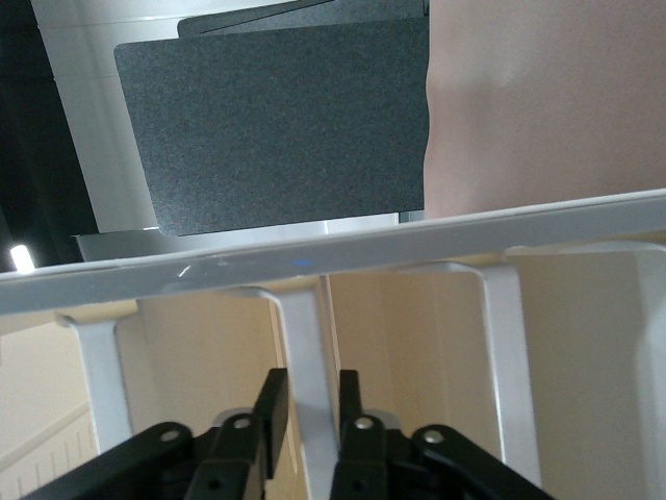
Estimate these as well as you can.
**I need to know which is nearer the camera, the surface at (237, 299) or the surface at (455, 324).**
I'd say the surface at (455, 324).

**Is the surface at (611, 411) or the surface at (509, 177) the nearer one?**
The closer one is the surface at (611, 411).

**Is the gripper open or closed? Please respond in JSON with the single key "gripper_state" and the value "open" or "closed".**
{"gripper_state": "open"}

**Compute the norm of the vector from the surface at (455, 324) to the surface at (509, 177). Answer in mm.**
Roughly 199 millimeters.

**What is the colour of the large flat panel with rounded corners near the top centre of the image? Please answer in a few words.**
Dark grey

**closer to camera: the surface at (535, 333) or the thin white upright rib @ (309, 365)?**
The closer one is the thin white upright rib @ (309, 365).

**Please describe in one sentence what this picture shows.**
The picture shows the black fingers of a gripper in front of a pale structure with a horizontal rail and several upright ribs, with a dark grey panel and a pinkish-beige surface visible beyond the rail.

